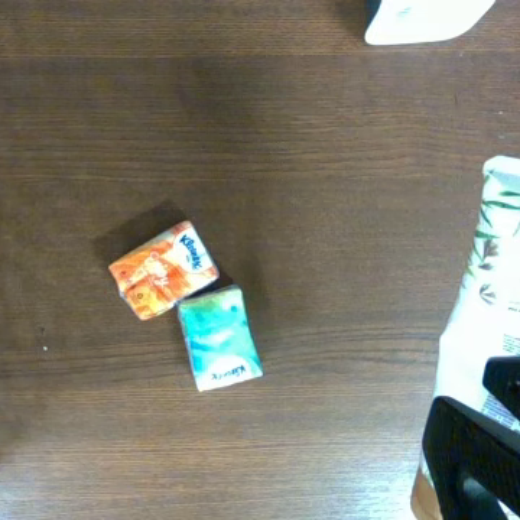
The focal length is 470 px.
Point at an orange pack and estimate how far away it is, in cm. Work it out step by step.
Location: (165, 269)
Endpoints: (123, 296), (204, 248)
Apparent span = √((204 − 123)² + (296 − 248)²) = 94 px
True span ≈ 7.5 cm
Depth = focal length × true span / apparent span = 470 × 7.5 / 94 = 37.5 cm
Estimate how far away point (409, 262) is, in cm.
40.8
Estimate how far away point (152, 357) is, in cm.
40.1
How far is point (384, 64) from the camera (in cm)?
40.2
